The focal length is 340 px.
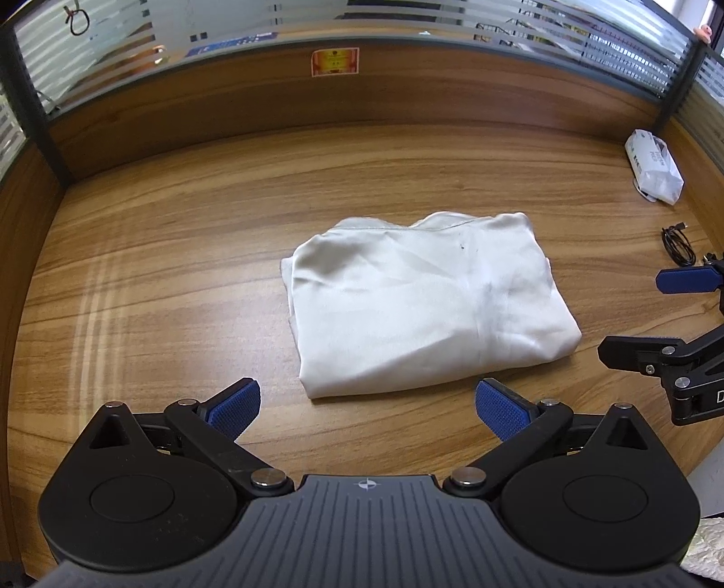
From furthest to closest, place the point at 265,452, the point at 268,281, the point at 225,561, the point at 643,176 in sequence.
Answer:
the point at 643,176
the point at 268,281
the point at 265,452
the point at 225,561

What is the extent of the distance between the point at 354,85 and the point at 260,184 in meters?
0.205

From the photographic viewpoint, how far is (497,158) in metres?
0.456

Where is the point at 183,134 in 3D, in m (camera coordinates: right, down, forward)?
(-0.276, -0.269, 0.422)

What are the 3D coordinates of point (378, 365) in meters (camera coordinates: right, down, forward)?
(0.012, 0.044, 0.268)

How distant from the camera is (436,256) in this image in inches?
11.89

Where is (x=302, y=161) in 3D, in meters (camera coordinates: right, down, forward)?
(-0.081, -0.199, 0.424)

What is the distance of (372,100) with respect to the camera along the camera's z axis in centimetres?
44.5

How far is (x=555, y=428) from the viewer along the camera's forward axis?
0.267 feet

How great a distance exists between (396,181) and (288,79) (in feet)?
0.714

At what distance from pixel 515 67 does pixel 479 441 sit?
51.6cm

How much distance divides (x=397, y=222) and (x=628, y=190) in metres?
0.458

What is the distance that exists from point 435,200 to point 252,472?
0.392 m

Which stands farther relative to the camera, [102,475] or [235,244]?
[235,244]

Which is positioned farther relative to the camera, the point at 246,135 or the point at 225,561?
the point at 246,135

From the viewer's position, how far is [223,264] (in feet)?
1.108

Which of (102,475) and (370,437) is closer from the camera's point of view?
(102,475)

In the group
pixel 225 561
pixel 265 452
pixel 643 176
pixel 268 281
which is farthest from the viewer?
pixel 643 176

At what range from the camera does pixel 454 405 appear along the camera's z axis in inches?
10.94

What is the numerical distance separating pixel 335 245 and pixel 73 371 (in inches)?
12.37

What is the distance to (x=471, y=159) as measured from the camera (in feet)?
1.475

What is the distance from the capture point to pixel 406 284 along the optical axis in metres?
0.290

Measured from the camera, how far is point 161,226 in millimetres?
359
